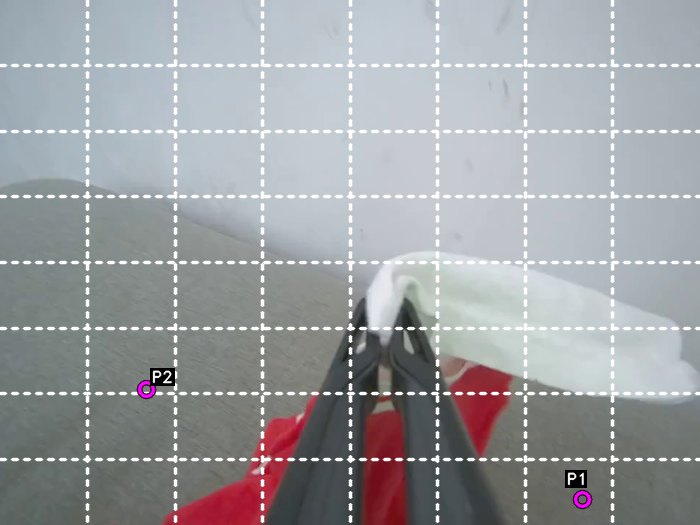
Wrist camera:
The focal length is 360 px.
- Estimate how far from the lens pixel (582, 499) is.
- 24.2 cm or so.
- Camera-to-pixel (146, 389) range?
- Depth: 29.4 cm.
